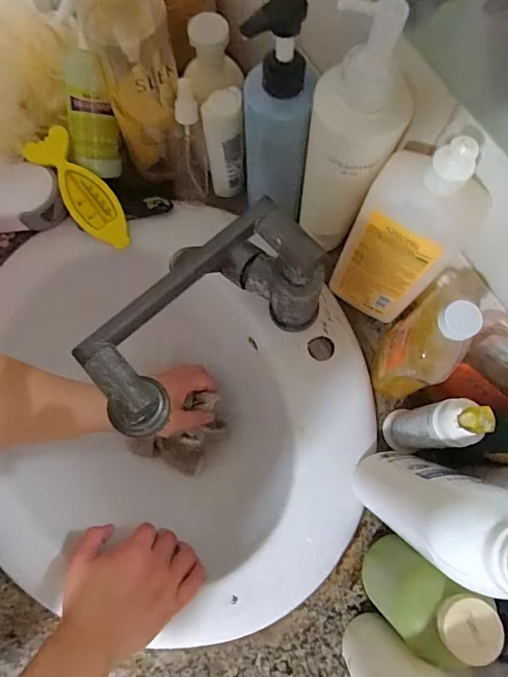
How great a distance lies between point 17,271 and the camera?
1.724 feet

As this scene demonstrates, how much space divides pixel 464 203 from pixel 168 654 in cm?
47.4

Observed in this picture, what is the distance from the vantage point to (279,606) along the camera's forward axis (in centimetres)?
42.7

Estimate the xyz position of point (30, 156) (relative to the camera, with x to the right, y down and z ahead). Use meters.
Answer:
(-0.248, -0.202, 0.491)

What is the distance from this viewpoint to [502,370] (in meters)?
0.389

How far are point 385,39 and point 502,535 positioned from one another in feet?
1.021

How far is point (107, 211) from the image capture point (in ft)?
1.670

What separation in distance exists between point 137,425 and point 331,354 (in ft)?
0.779

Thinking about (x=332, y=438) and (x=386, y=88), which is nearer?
(x=386, y=88)

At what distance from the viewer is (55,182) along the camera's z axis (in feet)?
1.622

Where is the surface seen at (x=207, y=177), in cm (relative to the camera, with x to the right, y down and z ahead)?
(-5.5, -19.0, 52.3)

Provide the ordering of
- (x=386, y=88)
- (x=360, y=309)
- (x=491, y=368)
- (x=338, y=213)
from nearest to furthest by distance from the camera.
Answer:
(x=386, y=88) → (x=491, y=368) → (x=338, y=213) → (x=360, y=309)

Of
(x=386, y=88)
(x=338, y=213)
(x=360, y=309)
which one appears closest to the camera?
(x=386, y=88)

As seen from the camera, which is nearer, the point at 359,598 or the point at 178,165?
the point at 359,598

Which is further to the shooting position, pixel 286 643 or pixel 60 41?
pixel 60 41

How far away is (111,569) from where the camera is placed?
0.404m

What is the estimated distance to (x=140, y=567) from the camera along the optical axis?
16.09 inches

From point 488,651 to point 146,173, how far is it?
543 millimetres

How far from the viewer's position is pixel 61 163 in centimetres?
49.6

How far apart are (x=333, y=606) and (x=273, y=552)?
0.077m

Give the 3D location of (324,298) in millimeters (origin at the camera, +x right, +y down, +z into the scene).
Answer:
(79, -45, 496)

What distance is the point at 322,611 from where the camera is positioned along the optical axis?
434 mm

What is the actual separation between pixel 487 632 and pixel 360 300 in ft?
0.992
